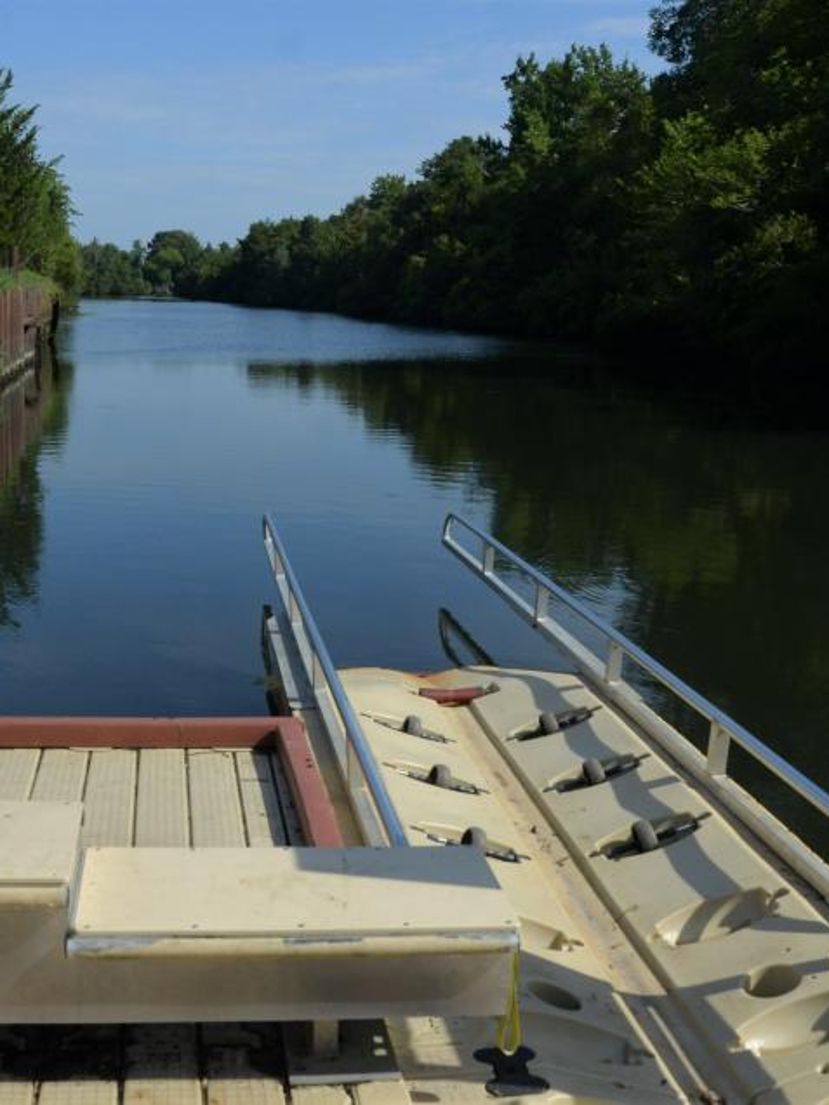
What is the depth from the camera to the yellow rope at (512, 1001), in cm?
410.2
